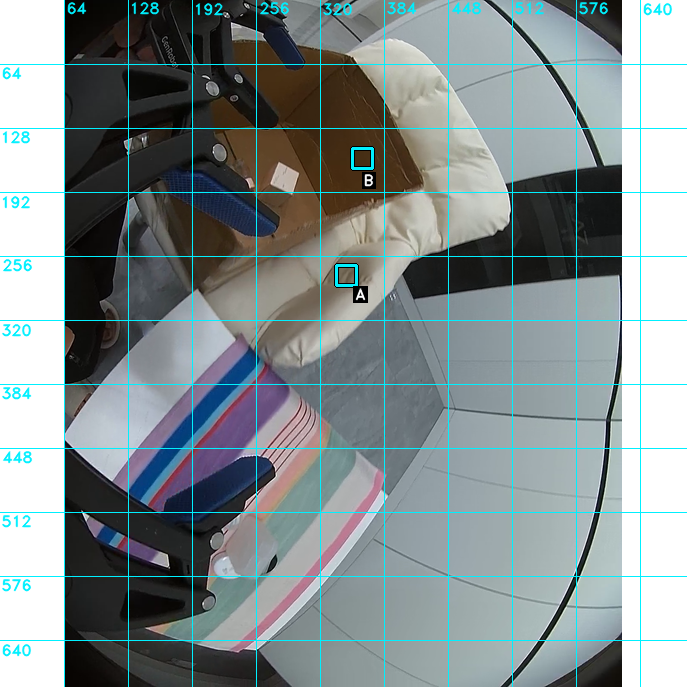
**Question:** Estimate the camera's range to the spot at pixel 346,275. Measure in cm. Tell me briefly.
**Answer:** 43.2 cm, roughly.

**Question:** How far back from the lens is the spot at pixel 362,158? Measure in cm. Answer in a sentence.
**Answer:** Its depth is about 35.7 cm.

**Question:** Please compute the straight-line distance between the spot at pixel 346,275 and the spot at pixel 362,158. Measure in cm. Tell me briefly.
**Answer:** Around 20.7 cm, point to point.

